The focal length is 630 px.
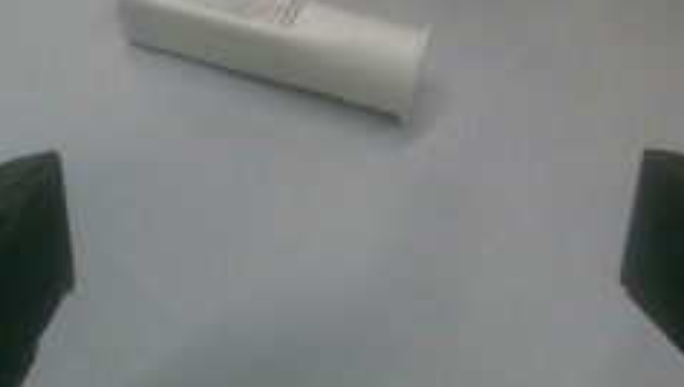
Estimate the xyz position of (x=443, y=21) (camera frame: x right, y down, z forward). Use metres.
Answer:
(0.033, -0.058, 0.209)

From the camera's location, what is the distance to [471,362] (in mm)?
143

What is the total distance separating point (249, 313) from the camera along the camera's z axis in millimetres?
142

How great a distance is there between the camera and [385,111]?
176mm

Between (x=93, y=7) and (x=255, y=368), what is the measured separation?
128 mm

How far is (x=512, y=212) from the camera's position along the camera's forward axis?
168 mm

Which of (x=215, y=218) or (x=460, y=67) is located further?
(x=460, y=67)

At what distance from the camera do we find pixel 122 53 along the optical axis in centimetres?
18.2

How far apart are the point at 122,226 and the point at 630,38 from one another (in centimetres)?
17.5

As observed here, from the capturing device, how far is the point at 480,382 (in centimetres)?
14.1

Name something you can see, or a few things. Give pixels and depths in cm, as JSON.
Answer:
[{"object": "tube", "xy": [272, 36], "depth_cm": 16.7}]

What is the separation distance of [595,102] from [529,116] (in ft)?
0.08

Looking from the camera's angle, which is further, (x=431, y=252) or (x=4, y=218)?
(x=431, y=252)

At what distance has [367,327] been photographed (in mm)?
144

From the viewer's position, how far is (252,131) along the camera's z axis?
0.17m

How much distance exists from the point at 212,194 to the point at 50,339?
5.0 cm

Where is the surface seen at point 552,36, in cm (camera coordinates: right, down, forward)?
(7.0, -5.3, 21.2)

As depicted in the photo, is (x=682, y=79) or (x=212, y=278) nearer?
(x=212, y=278)
